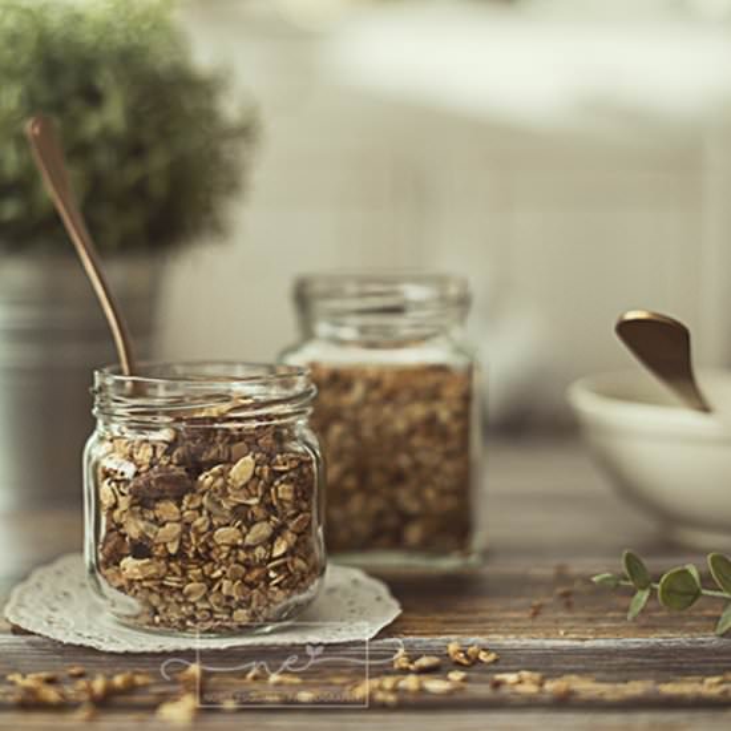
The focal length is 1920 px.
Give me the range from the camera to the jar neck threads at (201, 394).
633 mm
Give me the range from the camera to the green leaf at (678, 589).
616 mm
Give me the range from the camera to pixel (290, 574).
616 mm
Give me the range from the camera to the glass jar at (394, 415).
711 mm
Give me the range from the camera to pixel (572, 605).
659 mm
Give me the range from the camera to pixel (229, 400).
619 mm
